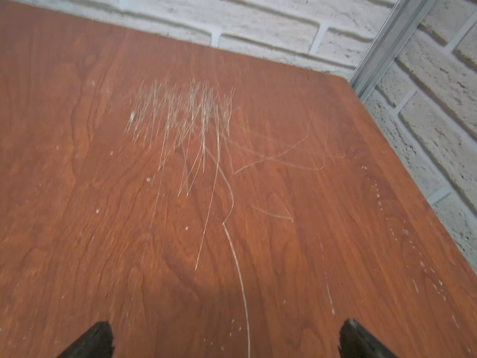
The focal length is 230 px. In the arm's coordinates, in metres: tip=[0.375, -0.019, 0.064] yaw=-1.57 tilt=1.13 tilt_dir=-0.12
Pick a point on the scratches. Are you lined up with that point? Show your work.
Scratches: pixel (187, 117)
Spot straight below the gripper: (205, 353)
Offset right in the image ≈ -0.034 m
Offset up in the image ≈ 0.206 m
Image right, in the arm's axes = (cos(yaw), sin(yaw)) = (cos(-1.57), sin(-1.57)) = (0.001, -1.000)
Image up, in the arm's axes = (-sin(yaw), cos(yaw)) = (1.000, 0.001)
Move = offset right × image right + offset up × image up = -0.034 × (0.001, -1.000) + 0.206 × (1.000, 0.001) = (0.206, 0.034) m
Goal = tip + move = (0.375, -0.019) + (0.206, 0.034) = (0.581, 0.015) m
Distance to move = √(0.206² + 0.034²) = 0.209 m
Lined up (within 0.02 m)? 0.209 ≥ 0.02, so no
